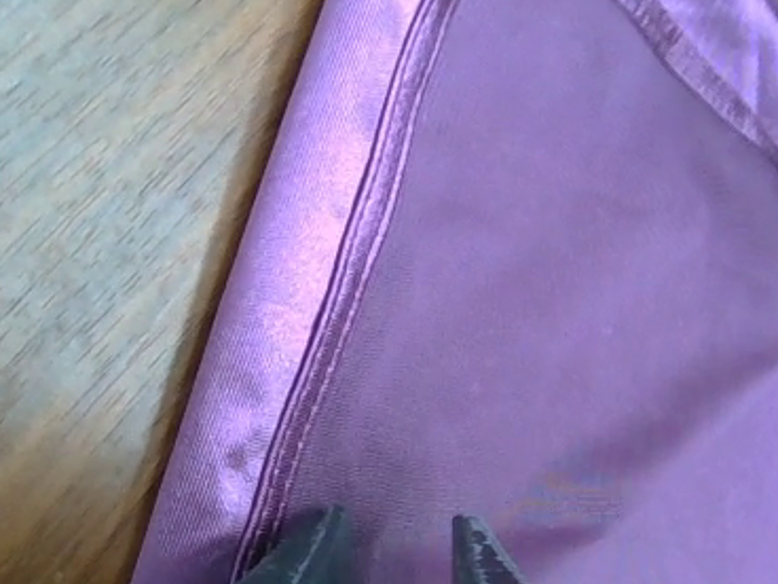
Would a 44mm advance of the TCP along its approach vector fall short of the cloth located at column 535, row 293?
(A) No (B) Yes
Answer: (B)
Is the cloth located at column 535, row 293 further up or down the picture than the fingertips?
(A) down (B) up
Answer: (B)
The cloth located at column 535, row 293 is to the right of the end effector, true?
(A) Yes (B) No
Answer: (A)
